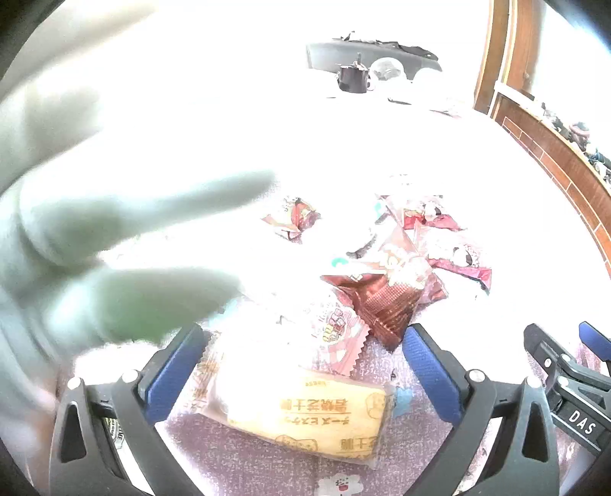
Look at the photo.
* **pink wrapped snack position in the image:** (340,340)
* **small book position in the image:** not in view
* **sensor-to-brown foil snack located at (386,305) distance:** 0.096 m
